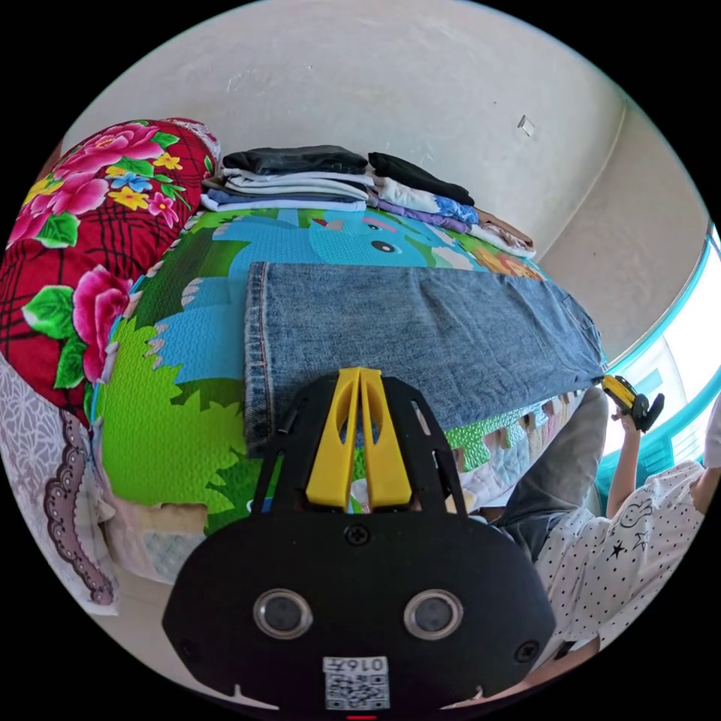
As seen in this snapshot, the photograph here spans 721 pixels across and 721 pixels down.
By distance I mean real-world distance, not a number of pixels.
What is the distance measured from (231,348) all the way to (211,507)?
0.16 meters

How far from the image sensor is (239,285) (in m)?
0.26

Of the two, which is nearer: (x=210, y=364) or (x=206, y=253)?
(x=210, y=364)

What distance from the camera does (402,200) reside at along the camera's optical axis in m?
0.58

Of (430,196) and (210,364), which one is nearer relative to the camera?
(210,364)

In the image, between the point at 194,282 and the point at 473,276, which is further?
the point at 473,276

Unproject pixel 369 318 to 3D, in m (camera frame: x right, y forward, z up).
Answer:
(0.009, 0.271, 0.063)

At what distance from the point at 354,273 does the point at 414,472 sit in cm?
29.3

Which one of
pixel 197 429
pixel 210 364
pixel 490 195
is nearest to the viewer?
pixel 197 429

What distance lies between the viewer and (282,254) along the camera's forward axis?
12.86 inches

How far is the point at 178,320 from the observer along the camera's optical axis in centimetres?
19.5

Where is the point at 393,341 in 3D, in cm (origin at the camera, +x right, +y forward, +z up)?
(3.9, 26.3, 3.1)

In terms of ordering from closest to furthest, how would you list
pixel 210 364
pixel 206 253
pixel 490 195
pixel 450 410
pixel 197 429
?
pixel 197 429
pixel 210 364
pixel 450 410
pixel 206 253
pixel 490 195

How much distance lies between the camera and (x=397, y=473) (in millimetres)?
67

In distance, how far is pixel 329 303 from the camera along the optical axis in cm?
26.1

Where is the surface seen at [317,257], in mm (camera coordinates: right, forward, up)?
(-82, 345, 194)

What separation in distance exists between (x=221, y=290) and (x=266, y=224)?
0.860ft

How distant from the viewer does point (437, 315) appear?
315 millimetres

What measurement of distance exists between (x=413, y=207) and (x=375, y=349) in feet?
2.21

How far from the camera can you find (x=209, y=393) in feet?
0.56

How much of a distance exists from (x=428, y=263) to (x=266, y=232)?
37.2 cm

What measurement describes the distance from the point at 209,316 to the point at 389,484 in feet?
0.87

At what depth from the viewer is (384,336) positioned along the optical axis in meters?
0.26
